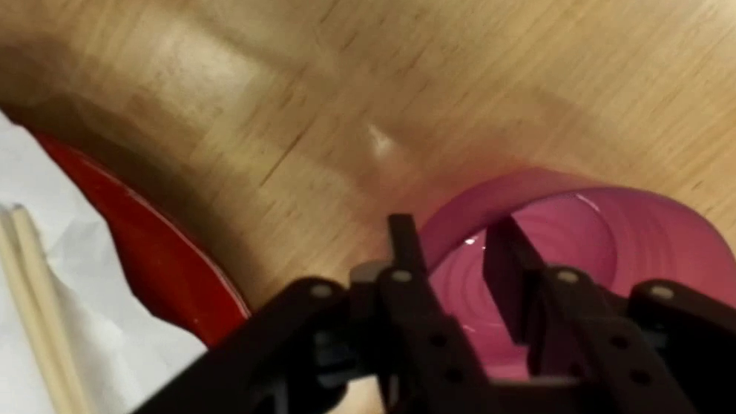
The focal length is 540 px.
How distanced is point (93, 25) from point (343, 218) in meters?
0.103

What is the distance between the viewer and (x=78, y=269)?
0.577 ft

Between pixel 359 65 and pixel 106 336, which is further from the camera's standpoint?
pixel 106 336

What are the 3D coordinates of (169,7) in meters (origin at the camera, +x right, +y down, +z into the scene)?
(-0.061, -0.061, 0.164)

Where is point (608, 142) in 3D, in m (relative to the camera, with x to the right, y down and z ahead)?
(0.087, -0.024, 0.200)

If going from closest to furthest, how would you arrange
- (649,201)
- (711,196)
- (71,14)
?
(71,14) → (649,201) → (711,196)

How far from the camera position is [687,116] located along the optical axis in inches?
7.83

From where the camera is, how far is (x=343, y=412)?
0.240m

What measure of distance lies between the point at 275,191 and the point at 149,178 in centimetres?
4.3

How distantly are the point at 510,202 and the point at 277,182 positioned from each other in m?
0.080

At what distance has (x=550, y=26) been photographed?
0.179 meters

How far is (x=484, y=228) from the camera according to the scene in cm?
17.6

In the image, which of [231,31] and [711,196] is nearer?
[231,31]

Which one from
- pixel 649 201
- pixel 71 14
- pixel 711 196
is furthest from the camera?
pixel 711 196

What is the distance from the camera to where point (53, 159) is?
15.3 centimetres

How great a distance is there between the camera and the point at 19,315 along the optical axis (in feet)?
0.588

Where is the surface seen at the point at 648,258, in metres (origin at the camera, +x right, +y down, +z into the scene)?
(0.102, 0.019, 0.202)

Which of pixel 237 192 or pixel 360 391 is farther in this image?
pixel 360 391

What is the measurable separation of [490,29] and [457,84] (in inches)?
0.79

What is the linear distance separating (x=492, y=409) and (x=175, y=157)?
14.2 centimetres

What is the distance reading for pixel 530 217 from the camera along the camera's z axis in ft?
0.662

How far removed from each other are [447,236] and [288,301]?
84 millimetres

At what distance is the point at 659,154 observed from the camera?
0.671 ft
